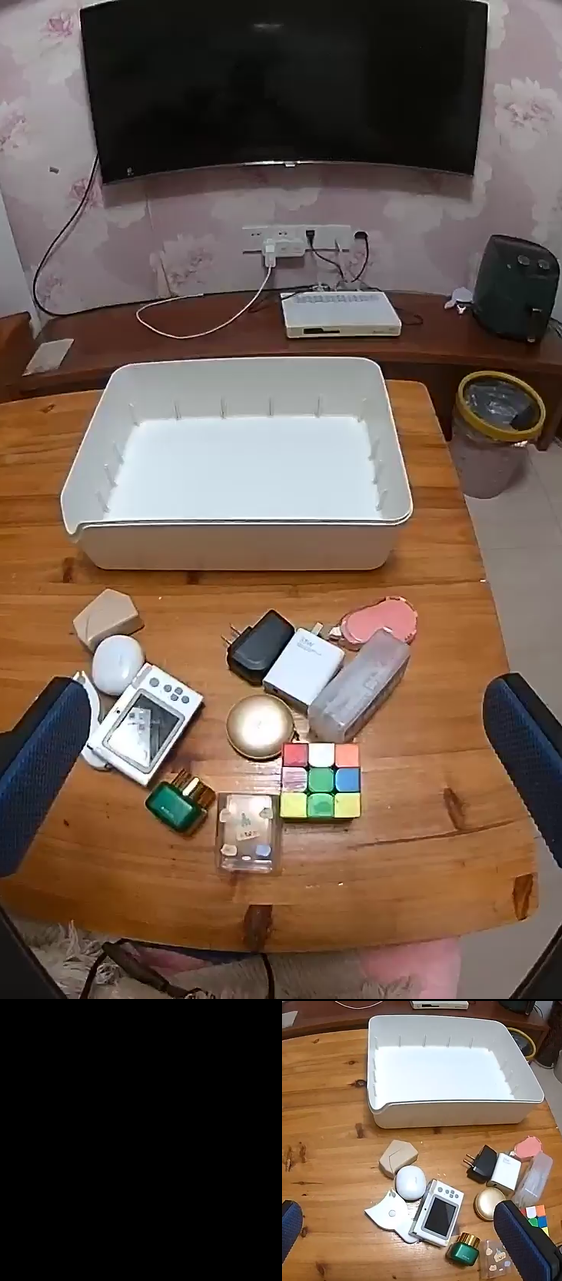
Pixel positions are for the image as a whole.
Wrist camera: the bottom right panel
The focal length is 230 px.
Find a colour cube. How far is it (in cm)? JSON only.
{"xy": [537, 1216], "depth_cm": 27.3}
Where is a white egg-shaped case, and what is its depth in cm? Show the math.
Position in the image: (411, 1182)
Opposite edges: (409, 1165), (412, 1201)
Size in the image = sqrt((412 - 409)^2 + (1201 - 1165)^2) = 36 px
True size ≈ 5.5 cm
Depth = focal length * true size / size in the image = 230 * 5.5 / 36 = 35.1 cm
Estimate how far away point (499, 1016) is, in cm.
109.9
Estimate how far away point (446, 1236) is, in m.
0.289
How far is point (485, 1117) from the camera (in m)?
0.367
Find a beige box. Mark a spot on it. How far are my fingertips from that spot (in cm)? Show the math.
Where the fingertips would meet: pixel (395, 1197), depth ≈ 13.1 cm
Beige box: pixel (397, 1157), depth ≈ 34.7 cm
Ahead = object depth - fingertip depth = 34.7 - 13.1 = 21.6 cm
Right of the fingertips ≈ 0.3 cm
Down from the fingertips ≈ -0.5 cm
Total distance = sqrt(ahead^2 + right^2 + down^2) = sqrt(21.6^2 + 0.3^2 + (-0.5)^2) = 21.6 cm
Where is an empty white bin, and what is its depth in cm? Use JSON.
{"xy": [455, 1112], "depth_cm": 35.1}
